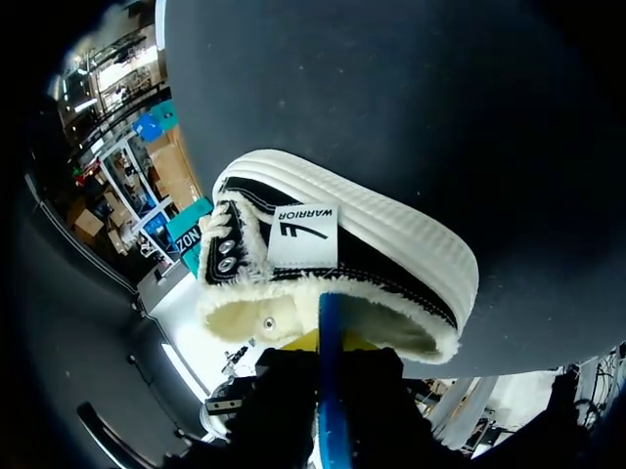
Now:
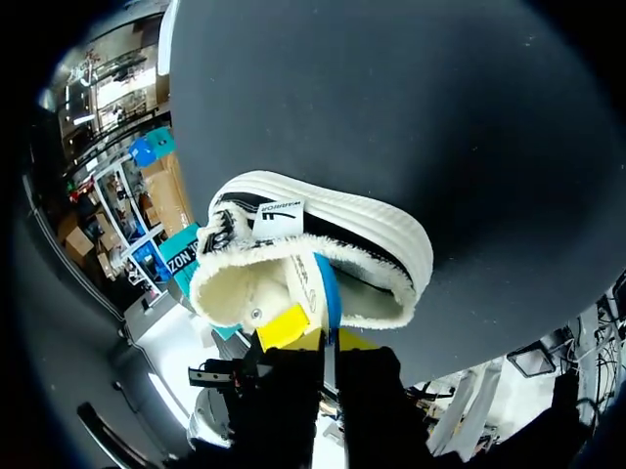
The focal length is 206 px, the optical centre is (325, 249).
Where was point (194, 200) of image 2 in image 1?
[201, 175]
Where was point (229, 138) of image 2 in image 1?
[232, 110]
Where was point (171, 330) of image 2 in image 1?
[184, 299]
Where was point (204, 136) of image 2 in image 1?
[205, 109]
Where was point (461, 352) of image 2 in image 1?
[481, 363]
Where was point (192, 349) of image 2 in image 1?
hidden
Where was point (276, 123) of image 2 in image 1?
[289, 92]
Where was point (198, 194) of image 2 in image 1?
[204, 170]
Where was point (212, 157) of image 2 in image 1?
[215, 132]
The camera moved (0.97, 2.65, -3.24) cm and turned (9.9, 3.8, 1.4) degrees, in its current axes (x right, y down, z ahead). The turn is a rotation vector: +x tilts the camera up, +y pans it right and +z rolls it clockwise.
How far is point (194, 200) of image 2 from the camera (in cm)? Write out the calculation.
Match in image 1: (201, 175)
Lens distortion: too large to triangulate
Depth by eye ≈ 44.6 cm
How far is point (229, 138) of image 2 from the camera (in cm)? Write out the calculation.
Match in image 1: (232, 110)
Lens distortion: too large to triangulate
Depth by eye ≈ 20.1 cm
